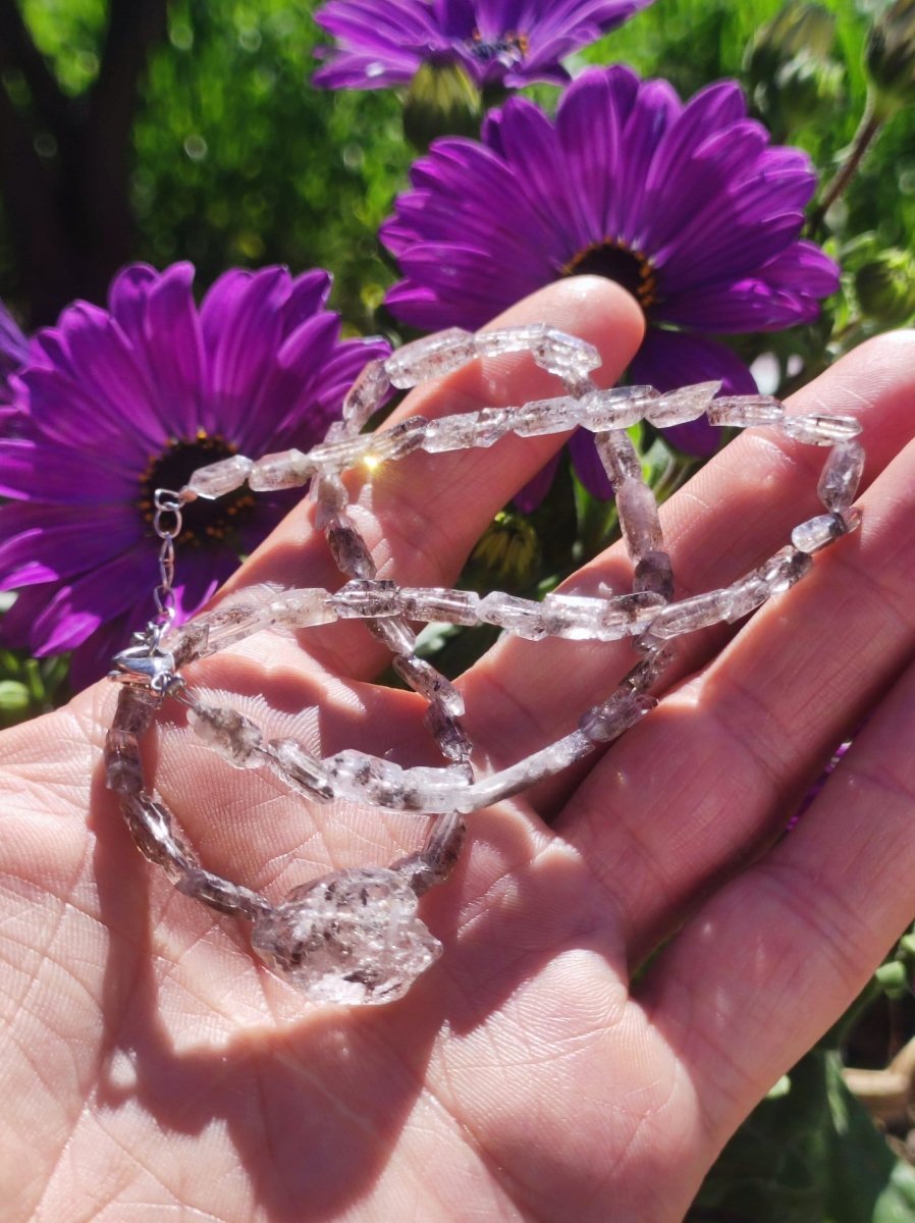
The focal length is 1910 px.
Distance of the purple daisy flower at (616, 227) from the lens?
1: 18.6 inches 2: 10.9 inches
2: 10.9 inches
Distance of the clear quartz bead at (348, 938) from the lens?
1: 9.4 inches 2: 4.8 inches 3: 2.4 inches
1: 9.4 inches
Distance of the silver extension chain from the lens?
1: 10.5 inches 2: 5.2 inches
1: 10.5 inches
Distance of the point at (749, 705) from the lens?
1: 5.7 inches 2: 18.3 inches 3: 10.2 inches
3: 10.2 inches
Distance of the tubular quartz bead at (156, 834) from the lens?
1: 45.2 inches 2: 20.9 inches 3: 9.6 inches 4: 98.0 inches
3: 9.6 inches
Distance of the point at (613, 96) from the lens?
1: 10.3 inches 2: 5.5 inches 3: 19.3 inches
1: 10.3 inches
